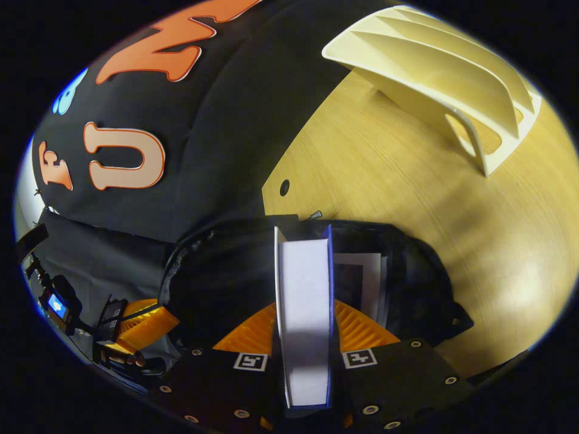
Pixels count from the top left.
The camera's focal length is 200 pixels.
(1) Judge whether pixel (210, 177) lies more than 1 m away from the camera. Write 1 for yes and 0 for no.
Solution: 0
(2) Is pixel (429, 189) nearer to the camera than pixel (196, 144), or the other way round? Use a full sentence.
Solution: Of pixel (196, 144) and pixel (429, 189), the lower depth value goes to pixel (429, 189).
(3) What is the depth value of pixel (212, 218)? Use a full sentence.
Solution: From the lens, pixel (212, 218) is about 0.83 m away.
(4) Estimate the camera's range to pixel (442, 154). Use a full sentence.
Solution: Along the camera's viewing axis, pixel (442, 154) is 0.20 m out.
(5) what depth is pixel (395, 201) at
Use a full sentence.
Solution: From where the picture was taken, pixel (395, 201) is about 0.27 m away.
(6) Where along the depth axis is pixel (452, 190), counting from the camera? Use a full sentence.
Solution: The distance between the lens and pixel (452, 190) is 0.18 m.
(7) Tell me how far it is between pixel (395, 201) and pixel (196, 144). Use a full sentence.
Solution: Between pixel (395, 201) and pixel (196, 144), the distance is 0.52 m.
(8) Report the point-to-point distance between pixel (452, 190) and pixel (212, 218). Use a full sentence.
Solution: The 3D distance between pixel (452, 190) and pixel (212, 218) comes to 0.86 m.
